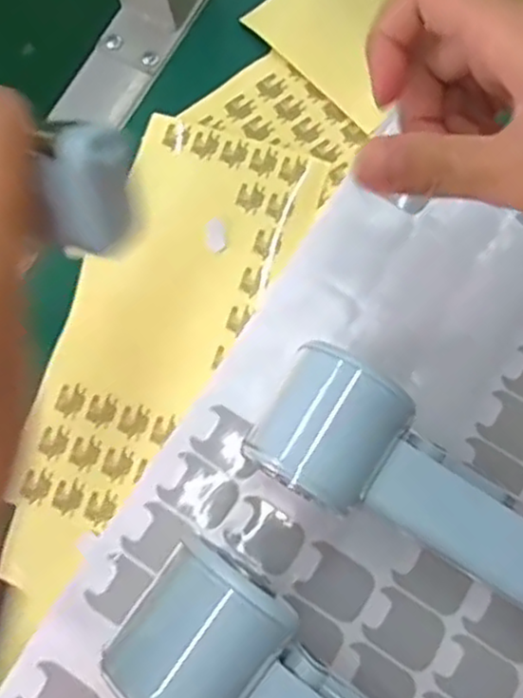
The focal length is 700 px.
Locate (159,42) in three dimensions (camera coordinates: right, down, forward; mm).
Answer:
(-59, -179, 409)

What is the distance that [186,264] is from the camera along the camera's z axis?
37.7cm

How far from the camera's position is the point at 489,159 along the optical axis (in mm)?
208

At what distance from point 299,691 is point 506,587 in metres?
0.096

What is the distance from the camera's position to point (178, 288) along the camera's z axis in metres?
0.376

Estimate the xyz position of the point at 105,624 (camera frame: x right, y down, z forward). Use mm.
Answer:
(-67, 120, 318)

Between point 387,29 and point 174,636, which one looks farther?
point 174,636

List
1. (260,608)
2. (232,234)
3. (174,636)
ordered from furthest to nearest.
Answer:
(232,234) > (174,636) > (260,608)

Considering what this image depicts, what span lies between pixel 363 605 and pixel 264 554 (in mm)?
50

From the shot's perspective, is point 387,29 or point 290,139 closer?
point 387,29

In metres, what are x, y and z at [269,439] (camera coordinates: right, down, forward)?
(0.004, 0.037, 0.290)

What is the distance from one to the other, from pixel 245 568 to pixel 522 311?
18.2 centimetres

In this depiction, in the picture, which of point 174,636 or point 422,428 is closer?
point 174,636

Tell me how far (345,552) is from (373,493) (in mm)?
45

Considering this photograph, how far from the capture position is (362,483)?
287 mm

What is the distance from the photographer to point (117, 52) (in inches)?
16.10

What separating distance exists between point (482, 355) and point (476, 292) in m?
0.032

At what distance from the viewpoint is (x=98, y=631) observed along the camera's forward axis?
1.042 feet

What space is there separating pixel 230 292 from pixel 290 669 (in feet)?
0.602

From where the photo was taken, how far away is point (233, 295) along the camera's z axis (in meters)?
0.373

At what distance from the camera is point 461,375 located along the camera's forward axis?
340mm

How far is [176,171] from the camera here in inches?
15.23

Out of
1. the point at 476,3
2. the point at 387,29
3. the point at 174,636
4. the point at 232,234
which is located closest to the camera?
the point at 476,3
